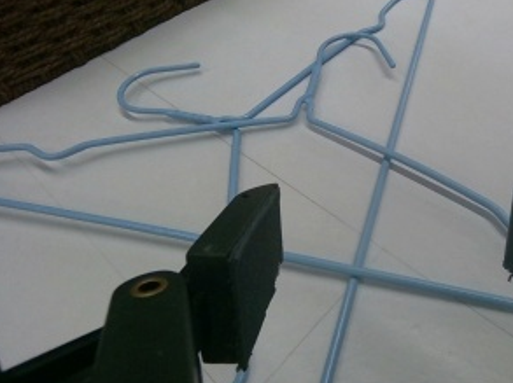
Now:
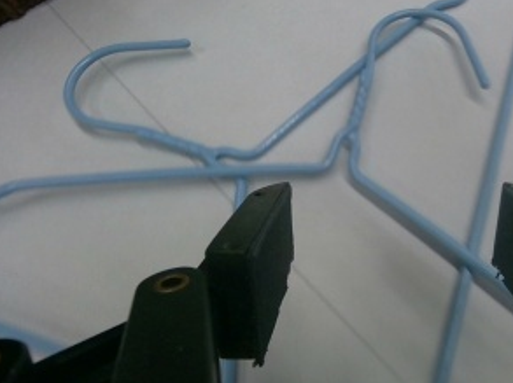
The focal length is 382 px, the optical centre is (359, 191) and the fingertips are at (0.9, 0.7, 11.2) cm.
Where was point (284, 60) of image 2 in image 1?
[262, 69]
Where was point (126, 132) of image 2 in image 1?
[159, 113]
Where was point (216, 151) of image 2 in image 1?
[219, 118]
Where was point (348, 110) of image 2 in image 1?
[305, 90]
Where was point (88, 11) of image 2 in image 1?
[129, 57]
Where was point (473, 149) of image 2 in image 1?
[389, 103]
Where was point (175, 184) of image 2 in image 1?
[192, 139]
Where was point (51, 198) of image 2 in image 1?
[107, 155]
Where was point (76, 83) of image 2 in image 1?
[124, 90]
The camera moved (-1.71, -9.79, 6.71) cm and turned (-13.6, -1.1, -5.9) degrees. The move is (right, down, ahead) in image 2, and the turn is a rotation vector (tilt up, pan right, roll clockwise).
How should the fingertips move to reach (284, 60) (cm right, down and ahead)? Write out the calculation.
Same point in image 1: (262, 69)
Lens distortion: small
Without the rotation = (262, 69) rotated by (13.6, 1.1, 5.9) degrees = (278, -51)
Parallax in y = -51 - 60 = -111 px
Pixels from centre = -51 - 191 = -242 px
Depth = (focal length * move down - pixels from centre * move ahead) / parallax = (382 * (-9.79) - (-242) * 6.71) / (-111) = (-3739.78 - (-1623.82)) / (-111) = -2115.96 / (-111) = 19.1 cm
Right of the camera = (x - centre x) * depth / focal length = (284 - 359) * 19.1 / 382 = -3.8 cm
Down from the camera = (y - centre y) * depth / focal length = (60 - 191) * 19.1 / 382 = -6.6 cm
Offset = (right, down, depth) - fingertips = (-3.8, -6.6, 19.1) - (0.9, 0.7, 11.2) = (-4.7, -7.3, 7.9) cm
Between the fingers? no
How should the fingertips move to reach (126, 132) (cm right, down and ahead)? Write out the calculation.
Same point in image 1: (159, 113)
Lens distortion: small
Without the rotation = (159, 113) rotated by (13.6, 1.1, 5.9) degrees = (166, -9)
Parallax in y = -9 - 132 = -141 px
Pixels from centre = -9 - 191 = -200 px
Depth = (focal length * move down - pixels from centre * move ahead) / parallax = (382 * (-9.79) - (-200) * 6.71) / (-141) = (-3739.78 - (-1342)) / (-141) = -2397.78 / (-141) = 17.0 cm
Right of the camera: about -10.5 cm
Down from the camera: about -2.7 cm
Offset = (right, down, depth) - fingertips = (-10.5, -2.7, 17.0) - (0.9, 0.7, 11.2) = (-11.4, -3.4, 5.8) cm
Between the fingers? no
